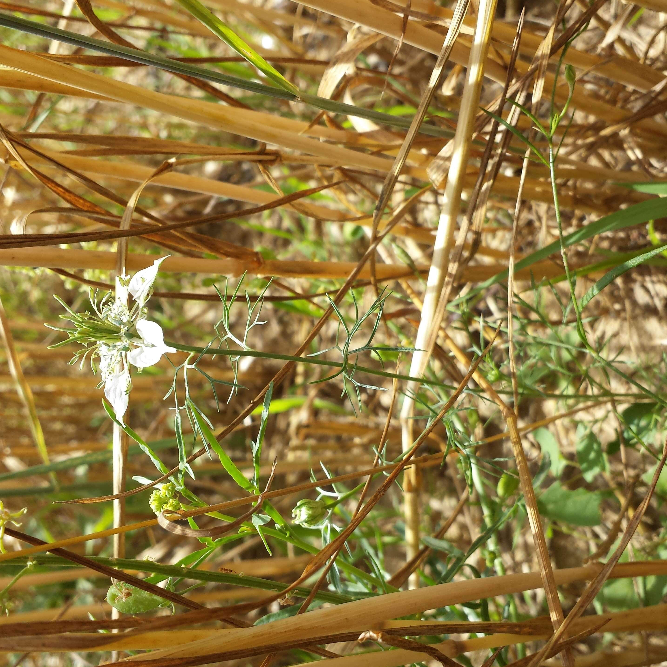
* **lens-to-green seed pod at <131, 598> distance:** 16.5 centimeters
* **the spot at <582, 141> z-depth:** 26.5 centimeters
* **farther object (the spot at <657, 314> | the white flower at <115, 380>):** the spot at <657, 314>
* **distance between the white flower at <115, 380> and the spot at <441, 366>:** 12.7 centimeters
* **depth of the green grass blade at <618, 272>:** 18.0 centimeters
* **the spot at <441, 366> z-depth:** 26.3 centimeters
